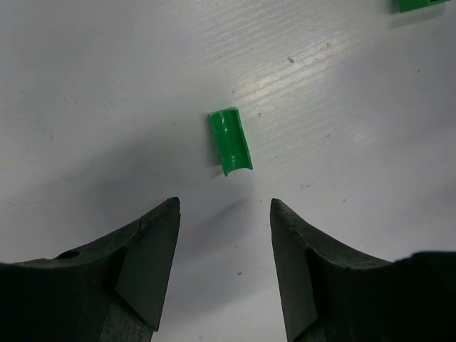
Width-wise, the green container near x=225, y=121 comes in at 1.5 centimetres.
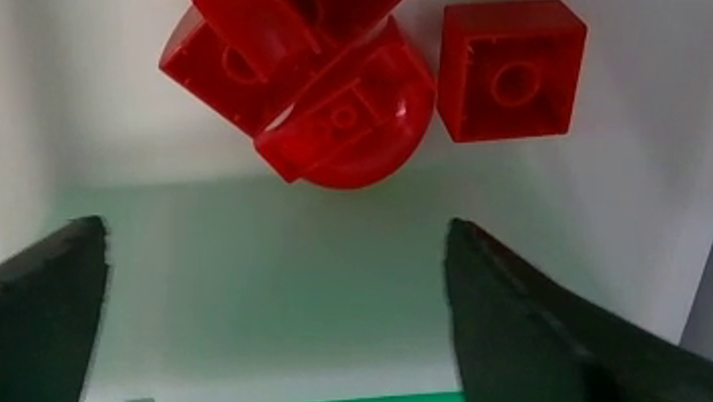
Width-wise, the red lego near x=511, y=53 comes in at 3.5 centimetres.
